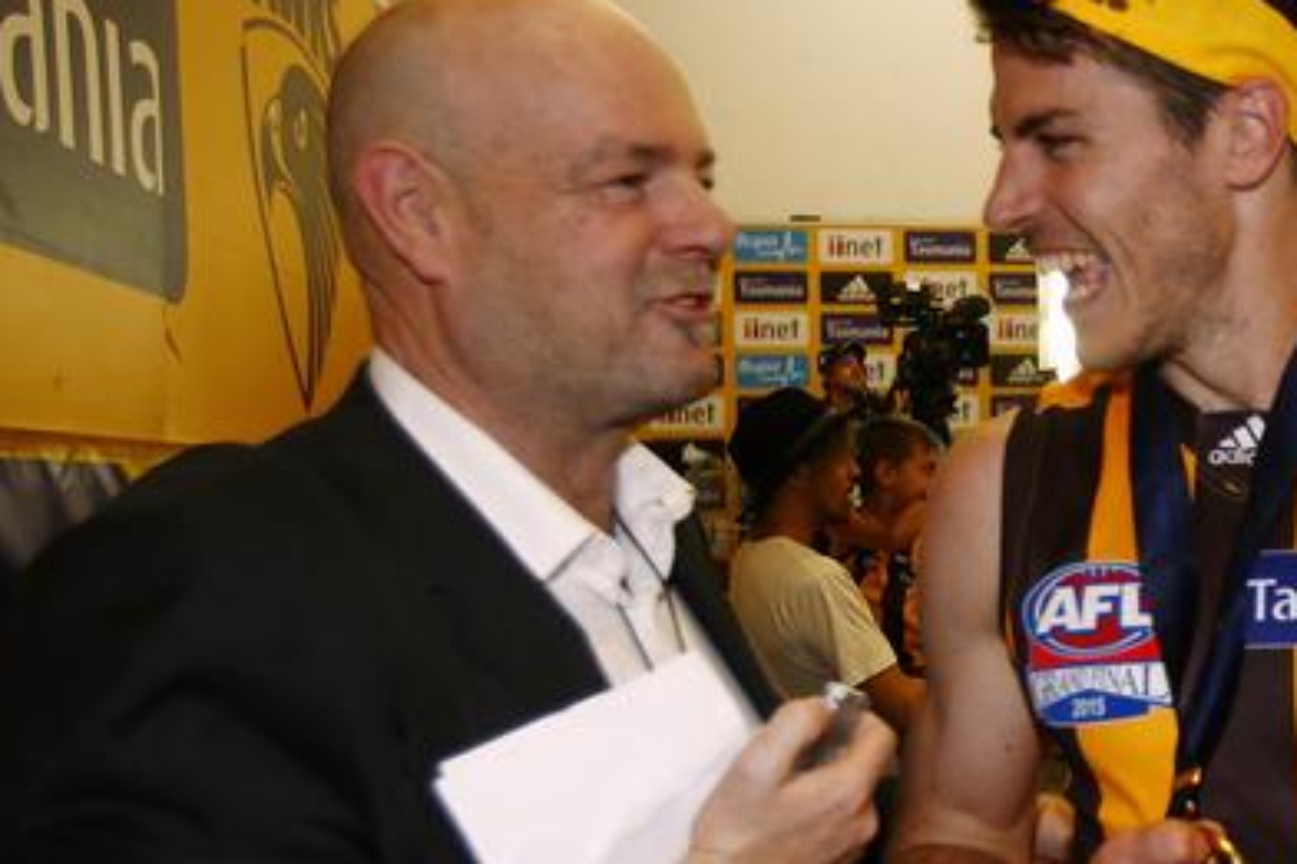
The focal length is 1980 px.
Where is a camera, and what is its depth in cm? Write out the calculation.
Location: (934, 349)
Edges: (928, 289), (934, 432)
Apparent size = sqrt((934 - 928)**2 + (432 - 289)**2) = 143 px
Real size ~ 27.2 cm
Depth = focal length * real size / apparent size = 1980 * 27.2 / 143 = 376.6 cm
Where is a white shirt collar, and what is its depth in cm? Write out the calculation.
Location: (524, 488)
Edges: (372, 385), (676, 547)
Apparent size = sqrt((676 - 372)**2 + (547 - 385)**2) = 344 px
Real size ~ 19.6 cm
Depth = focal length * real size / apparent size = 1980 * 19.6 / 344 = 112.8 cm
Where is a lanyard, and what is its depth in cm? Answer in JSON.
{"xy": [1258, 514], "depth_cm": 120.5}
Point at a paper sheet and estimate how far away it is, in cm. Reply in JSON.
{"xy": [626, 839], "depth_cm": 101.6}
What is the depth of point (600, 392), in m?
1.176
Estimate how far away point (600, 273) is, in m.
1.164
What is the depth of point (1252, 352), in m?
1.301
